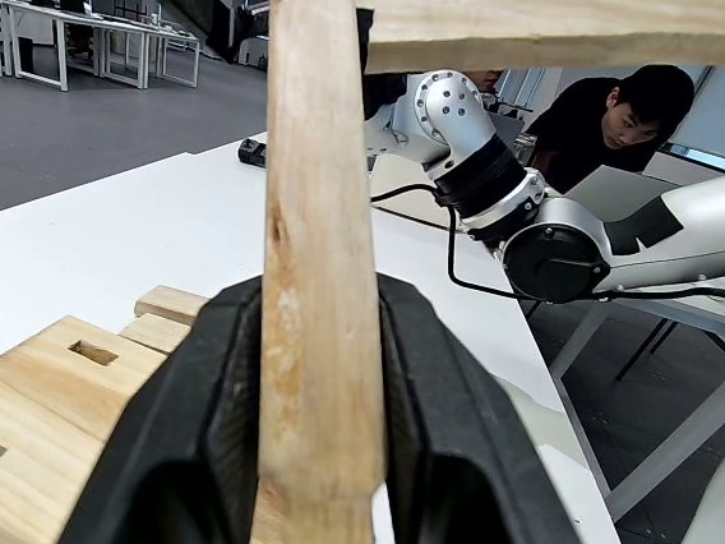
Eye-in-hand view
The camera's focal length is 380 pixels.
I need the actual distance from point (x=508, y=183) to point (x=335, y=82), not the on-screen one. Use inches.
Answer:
10.8 in
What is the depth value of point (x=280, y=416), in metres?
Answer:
0.063 m
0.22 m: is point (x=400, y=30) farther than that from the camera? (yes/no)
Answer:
no
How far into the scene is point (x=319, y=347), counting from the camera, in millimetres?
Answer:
66 mm
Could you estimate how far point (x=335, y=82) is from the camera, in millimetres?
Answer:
87 mm
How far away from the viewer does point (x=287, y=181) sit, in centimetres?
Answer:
7.8 cm
